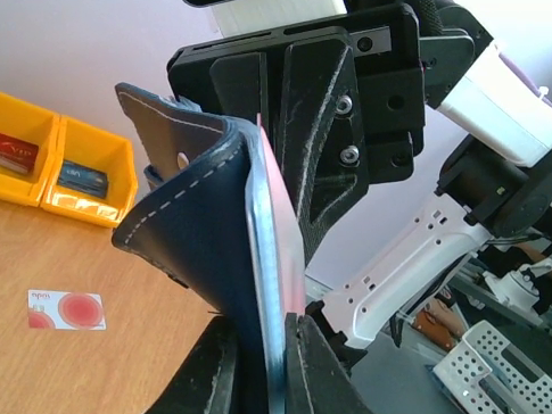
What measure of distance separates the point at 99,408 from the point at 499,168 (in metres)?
0.464

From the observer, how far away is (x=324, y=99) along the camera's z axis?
141mm

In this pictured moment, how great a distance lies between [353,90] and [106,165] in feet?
2.232

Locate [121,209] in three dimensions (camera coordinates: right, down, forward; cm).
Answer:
(-22.6, 0.4, 64.1)

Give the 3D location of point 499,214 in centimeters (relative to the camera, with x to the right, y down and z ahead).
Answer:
(21.7, 0.7, 44.1)

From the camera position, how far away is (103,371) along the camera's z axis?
48.2 centimetres

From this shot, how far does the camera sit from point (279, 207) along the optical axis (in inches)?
3.60

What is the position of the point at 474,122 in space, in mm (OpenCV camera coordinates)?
(154, -66, 348)

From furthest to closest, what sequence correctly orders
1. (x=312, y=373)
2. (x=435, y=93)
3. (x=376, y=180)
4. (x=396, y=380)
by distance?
(x=396, y=380) > (x=435, y=93) > (x=376, y=180) > (x=312, y=373)

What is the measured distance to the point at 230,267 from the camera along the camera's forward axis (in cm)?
8.4

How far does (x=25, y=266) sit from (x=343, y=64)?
0.512m

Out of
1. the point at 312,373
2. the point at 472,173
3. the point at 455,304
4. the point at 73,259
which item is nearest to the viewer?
the point at 312,373

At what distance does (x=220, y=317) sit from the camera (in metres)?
0.088

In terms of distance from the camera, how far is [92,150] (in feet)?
2.401

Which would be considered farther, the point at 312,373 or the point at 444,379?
the point at 444,379

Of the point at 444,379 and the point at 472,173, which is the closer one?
the point at 472,173

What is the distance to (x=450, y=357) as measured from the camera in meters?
0.807

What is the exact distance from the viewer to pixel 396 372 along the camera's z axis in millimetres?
795

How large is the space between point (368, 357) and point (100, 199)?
1.699 feet

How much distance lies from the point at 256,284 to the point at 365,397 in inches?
26.97

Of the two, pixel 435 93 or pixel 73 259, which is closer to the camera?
pixel 435 93

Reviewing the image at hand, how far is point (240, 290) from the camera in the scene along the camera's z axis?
0.084 m

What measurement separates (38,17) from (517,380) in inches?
43.59
